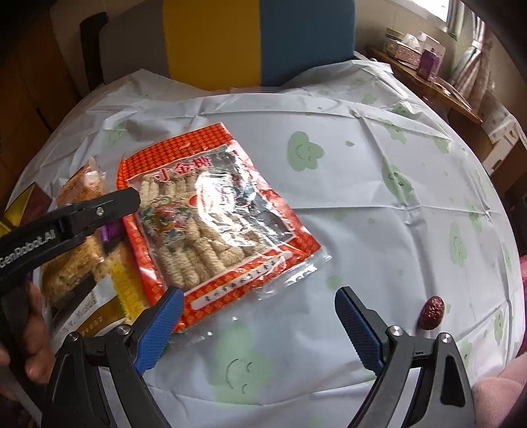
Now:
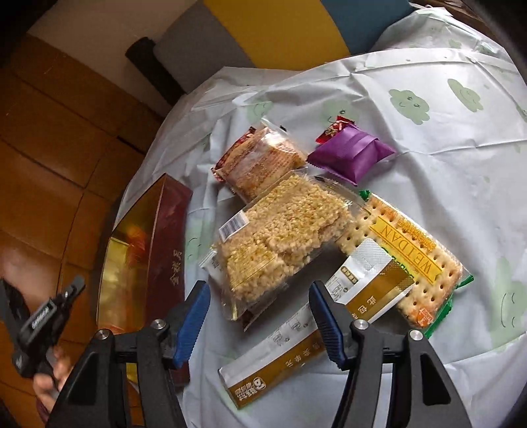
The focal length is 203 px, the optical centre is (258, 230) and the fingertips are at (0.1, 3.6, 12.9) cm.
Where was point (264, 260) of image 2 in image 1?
[52, 280]
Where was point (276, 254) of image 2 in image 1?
[58, 277]
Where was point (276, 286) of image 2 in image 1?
[62, 296]
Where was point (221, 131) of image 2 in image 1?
[83, 150]
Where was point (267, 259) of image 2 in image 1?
[54, 280]
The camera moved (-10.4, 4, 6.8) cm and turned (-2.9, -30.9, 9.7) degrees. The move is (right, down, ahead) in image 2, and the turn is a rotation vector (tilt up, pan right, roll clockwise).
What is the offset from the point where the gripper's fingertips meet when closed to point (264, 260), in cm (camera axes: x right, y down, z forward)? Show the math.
Same point in image 1: (52, 280)
Lens distortion: too large to triangulate
Depth by eye ≈ 12.7 cm
Right of the camera = (x - centre x) × depth / focal length = (264 - 258) × 12.7 / 203 = 0.4 cm
Down from the camera = (y - centre y) × depth / focal length = (260 - 230) × 12.7 / 203 = 1.9 cm
Offset = (right, down, depth) - fingertips = (0.4, 1.9, 12.7) - (0.1, 3.6, 12.9) = (0.3, -1.7, -0.2) cm
Would closing now pinch that exact spot? maybe
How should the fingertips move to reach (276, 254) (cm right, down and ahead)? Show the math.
Same point in image 1: (58, 277)
Lens distortion: too large to triangulate
Depth by eye ≈ 12.7 cm
Right of the camera = (x - centre x) × depth / focal length = (276 - 258) × 12.7 / 203 = 1.1 cm
Down from the camera = (y - centre y) × depth / focal length = (254 - 230) × 12.7 / 203 = 1.5 cm
Offset = (right, down, depth) - fingertips = (1.1, 1.5, 12.7) - (0.1, 3.6, 12.9) = (1.0, -2.1, -0.2) cm
Would closing now pinch that exact spot? no
